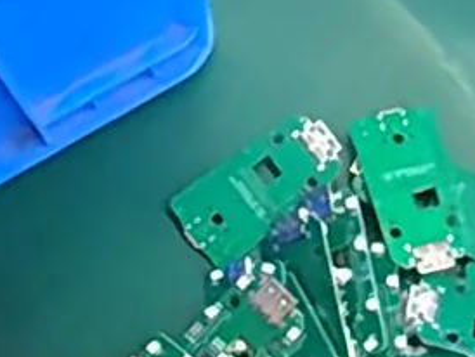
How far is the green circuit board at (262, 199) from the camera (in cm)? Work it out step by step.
Edges: (187, 243), (335, 135)
Physical span ≈ 6.7 cm
Apparent span = √((335 − 187)² + (243 − 135)²) = 183 px
Focal length ≈ 990 px
Depth = focal length × physical span ÷ apparent span = 990 × 6.7 ÷ 183 = 36.2 cm
